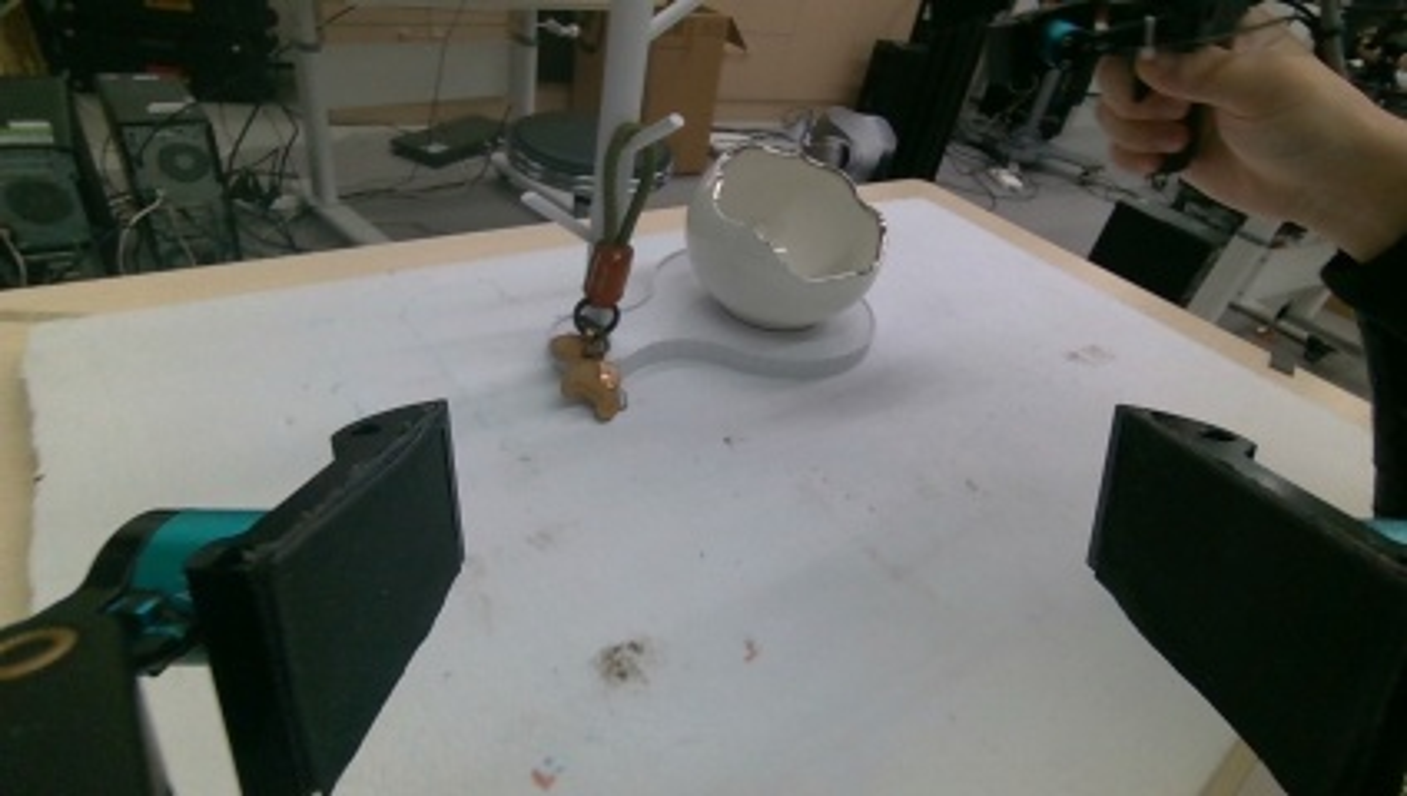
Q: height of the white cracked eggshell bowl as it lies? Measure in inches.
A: ~4.1 inches.
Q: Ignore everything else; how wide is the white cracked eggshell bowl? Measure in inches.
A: ~5.0 inches.
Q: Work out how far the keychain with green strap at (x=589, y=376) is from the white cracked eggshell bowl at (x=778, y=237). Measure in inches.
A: ~7.8 inches.
